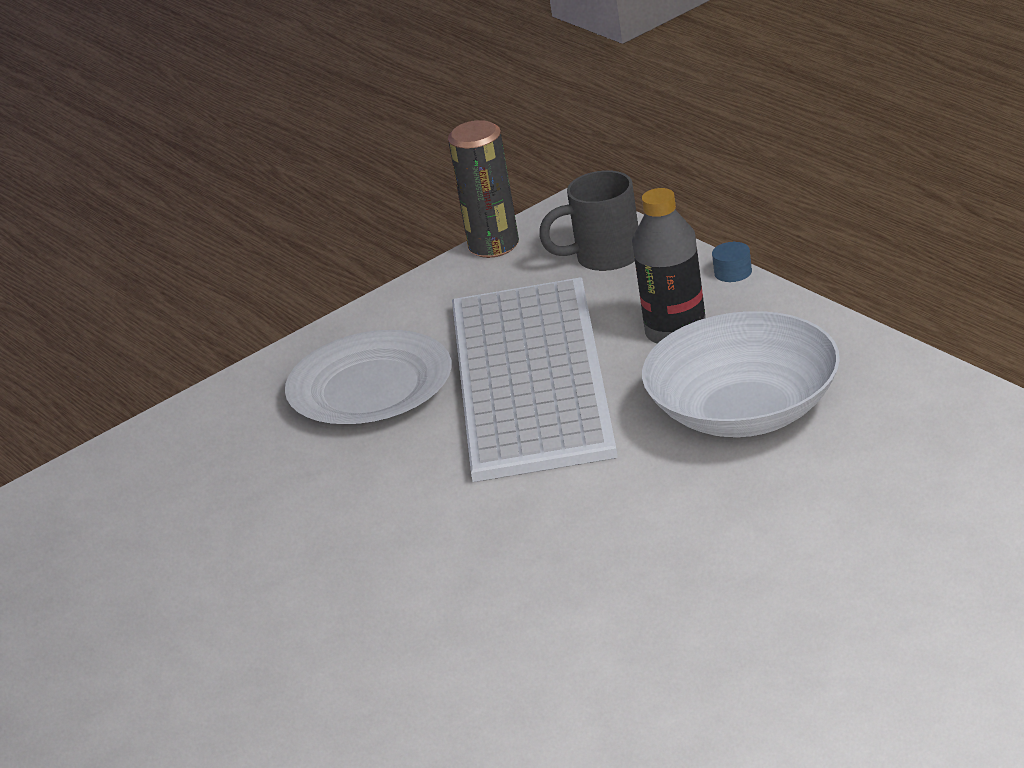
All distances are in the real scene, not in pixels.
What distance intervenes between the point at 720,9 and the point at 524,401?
2.826 m

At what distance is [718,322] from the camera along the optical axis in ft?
7.389

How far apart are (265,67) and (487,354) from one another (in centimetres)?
281.2

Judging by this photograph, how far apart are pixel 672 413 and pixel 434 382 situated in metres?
0.265

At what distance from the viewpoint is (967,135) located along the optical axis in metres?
4.344

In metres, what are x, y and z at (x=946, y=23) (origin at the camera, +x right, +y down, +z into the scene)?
(0.836, -0.694, 4.725)

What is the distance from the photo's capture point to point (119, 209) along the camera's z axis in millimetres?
4594

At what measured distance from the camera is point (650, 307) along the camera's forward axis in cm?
229.9

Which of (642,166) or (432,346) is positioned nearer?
(432,346)

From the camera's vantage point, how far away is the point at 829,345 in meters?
2.191

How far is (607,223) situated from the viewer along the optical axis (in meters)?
2.416

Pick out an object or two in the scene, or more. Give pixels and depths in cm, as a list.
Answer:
- bowl [741,372]: 224.4 cm
- can [483,188]: 245.3 cm

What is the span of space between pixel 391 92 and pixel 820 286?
119.3cm

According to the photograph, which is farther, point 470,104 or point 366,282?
point 470,104

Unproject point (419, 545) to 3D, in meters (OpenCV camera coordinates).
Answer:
(-0.079, 0.139, 2.108)

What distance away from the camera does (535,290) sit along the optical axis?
240.7 centimetres

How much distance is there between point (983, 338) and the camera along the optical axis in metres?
3.800

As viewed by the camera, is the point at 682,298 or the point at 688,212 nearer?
the point at 682,298
